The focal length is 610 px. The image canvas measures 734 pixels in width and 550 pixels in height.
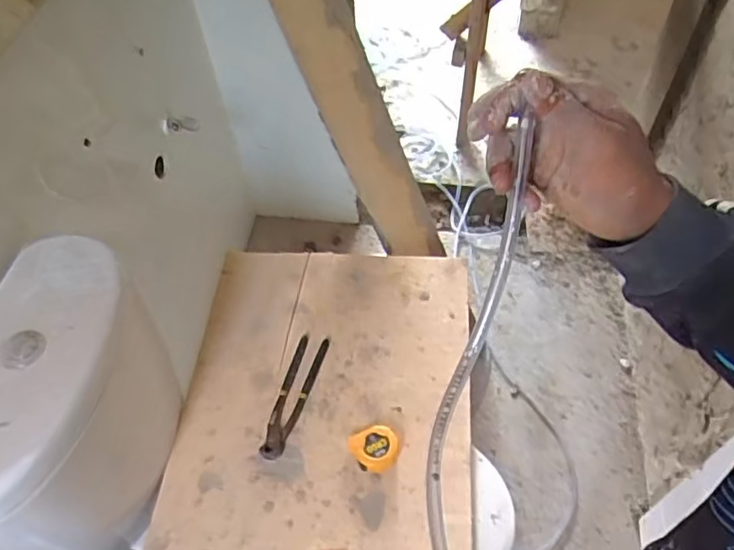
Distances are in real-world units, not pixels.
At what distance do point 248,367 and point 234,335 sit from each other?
0.08 m

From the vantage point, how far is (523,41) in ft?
7.99

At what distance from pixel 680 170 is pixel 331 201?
92.9cm

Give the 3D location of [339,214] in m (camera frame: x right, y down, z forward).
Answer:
(-0.083, -0.185, 1.857)

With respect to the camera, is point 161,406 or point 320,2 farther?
point 161,406

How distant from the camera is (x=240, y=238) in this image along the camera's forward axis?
196.2 cm

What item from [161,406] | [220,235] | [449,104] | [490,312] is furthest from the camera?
[449,104]

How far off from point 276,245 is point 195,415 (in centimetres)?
102.8

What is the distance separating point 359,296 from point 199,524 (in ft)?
1.51

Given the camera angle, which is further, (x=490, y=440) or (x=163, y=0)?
(x=490, y=440)

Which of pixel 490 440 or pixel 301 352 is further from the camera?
pixel 490 440

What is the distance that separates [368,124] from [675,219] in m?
0.89

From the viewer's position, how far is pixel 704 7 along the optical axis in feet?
4.23

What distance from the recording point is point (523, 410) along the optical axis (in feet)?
4.78

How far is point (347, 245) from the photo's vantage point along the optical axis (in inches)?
73.86

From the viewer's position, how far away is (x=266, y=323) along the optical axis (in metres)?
1.10

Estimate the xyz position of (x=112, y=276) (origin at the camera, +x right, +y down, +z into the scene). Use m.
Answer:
(-0.321, 0.002, 0.773)

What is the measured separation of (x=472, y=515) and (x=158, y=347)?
1.849ft

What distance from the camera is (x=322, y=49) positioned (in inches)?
40.36

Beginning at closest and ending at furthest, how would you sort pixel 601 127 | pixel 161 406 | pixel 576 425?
pixel 601 127 < pixel 161 406 < pixel 576 425

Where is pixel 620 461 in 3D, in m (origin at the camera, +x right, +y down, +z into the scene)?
(0.578, 0.425, 1.391)

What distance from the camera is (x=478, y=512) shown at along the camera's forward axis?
908 millimetres

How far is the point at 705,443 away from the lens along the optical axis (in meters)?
1.05
